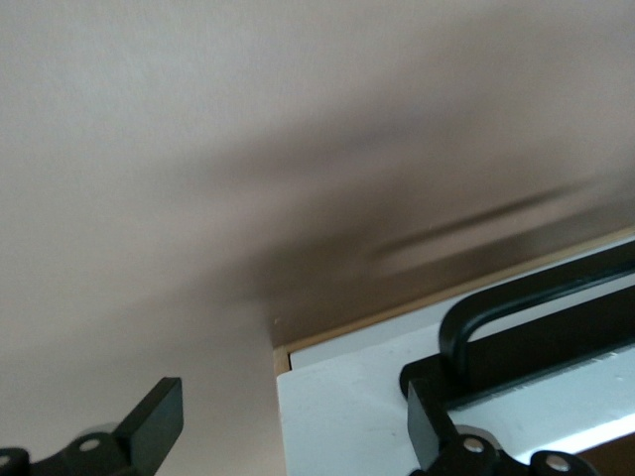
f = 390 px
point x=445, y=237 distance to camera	0.31 m
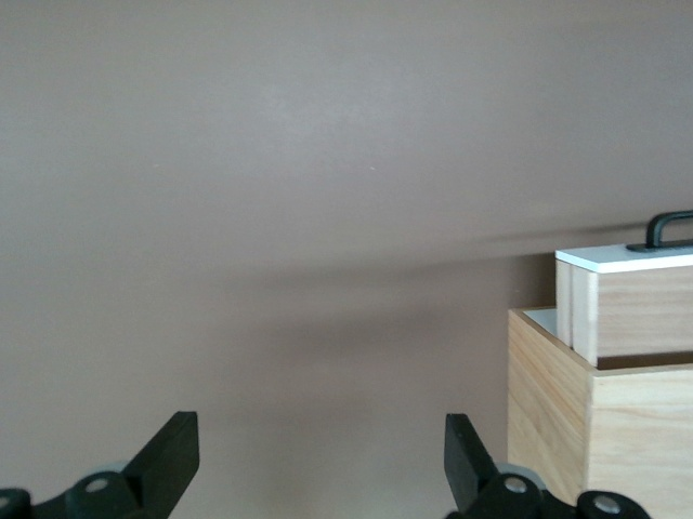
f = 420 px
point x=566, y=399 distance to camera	0.43 m
